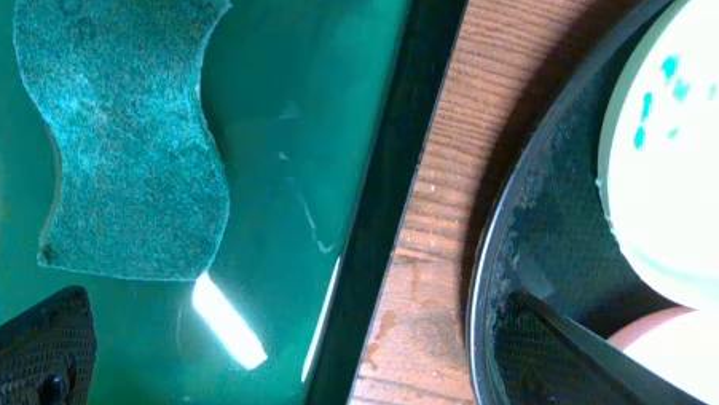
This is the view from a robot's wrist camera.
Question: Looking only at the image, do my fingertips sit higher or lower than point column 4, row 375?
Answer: higher

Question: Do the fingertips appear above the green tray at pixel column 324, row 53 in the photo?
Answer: nope

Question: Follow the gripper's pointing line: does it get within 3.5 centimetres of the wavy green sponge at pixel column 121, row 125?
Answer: nope

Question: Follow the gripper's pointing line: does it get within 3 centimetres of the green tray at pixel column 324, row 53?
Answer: yep

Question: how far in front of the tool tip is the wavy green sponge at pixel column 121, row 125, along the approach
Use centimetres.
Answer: around 9.3 centimetres

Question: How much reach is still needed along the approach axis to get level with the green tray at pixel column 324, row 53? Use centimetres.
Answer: around 13.5 centimetres

